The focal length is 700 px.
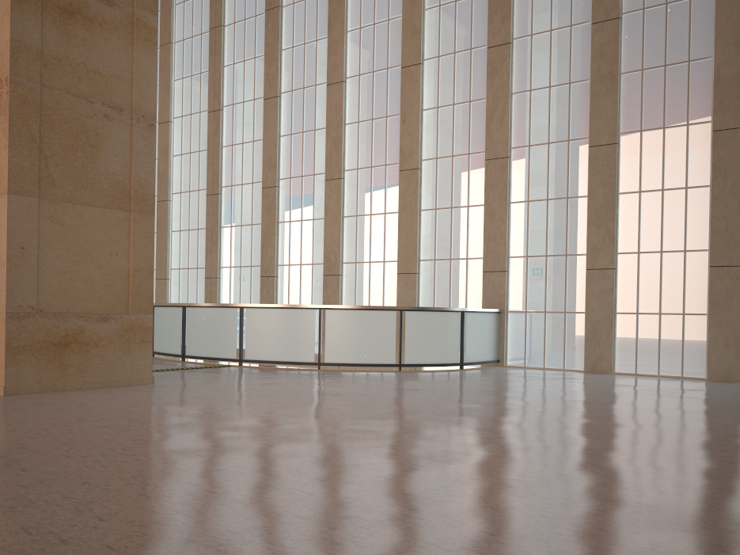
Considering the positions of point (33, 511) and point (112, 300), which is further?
point (112, 300)

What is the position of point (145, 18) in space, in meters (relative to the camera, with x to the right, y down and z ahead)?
(-4.60, -5.29, 14.78)

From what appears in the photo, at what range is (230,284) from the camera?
29.1 m

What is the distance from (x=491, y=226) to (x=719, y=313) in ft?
23.1

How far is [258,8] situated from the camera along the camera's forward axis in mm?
28877

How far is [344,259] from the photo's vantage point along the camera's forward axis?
83.7 ft

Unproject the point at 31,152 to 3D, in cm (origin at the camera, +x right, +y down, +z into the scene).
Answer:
(-604, -222, 1277)

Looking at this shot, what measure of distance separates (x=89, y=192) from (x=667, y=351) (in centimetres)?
1474

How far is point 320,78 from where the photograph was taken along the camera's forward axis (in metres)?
26.7

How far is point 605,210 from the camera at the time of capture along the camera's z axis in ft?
64.8

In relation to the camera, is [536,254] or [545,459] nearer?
[545,459]

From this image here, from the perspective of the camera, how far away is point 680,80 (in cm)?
1893

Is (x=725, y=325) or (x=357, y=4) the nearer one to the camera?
(x=725, y=325)

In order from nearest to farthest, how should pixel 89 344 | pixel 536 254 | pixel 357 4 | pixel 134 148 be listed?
pixel 89 344, pixel 134 148, pixel 536 254, pixel 357 4

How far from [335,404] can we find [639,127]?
12762mm

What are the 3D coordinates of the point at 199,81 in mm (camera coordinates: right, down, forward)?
(-7359, -8430, 30879)

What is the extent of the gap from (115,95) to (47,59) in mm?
1420

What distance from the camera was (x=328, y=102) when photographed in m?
26.2

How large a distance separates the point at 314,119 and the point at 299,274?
19.2 ft

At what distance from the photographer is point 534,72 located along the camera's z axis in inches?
845

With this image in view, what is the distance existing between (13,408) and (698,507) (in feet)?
31.6

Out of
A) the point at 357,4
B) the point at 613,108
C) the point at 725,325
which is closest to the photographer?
the point at 725,325

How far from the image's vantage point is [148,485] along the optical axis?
607 cm
